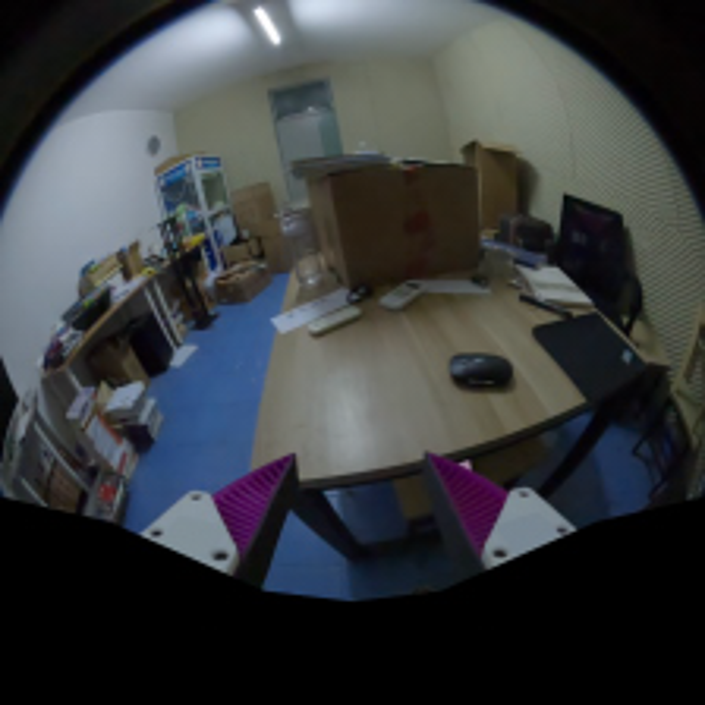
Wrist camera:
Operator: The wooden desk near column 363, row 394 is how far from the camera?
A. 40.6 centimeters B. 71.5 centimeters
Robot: A.
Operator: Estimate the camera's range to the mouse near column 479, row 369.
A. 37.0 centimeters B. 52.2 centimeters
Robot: A.
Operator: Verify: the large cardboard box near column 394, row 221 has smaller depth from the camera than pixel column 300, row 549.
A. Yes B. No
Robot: A.
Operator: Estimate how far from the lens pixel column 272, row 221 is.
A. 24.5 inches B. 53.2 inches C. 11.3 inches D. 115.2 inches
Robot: D.
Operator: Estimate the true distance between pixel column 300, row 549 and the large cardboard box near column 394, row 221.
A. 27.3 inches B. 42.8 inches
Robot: B.
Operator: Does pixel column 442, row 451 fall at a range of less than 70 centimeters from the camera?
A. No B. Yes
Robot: B.
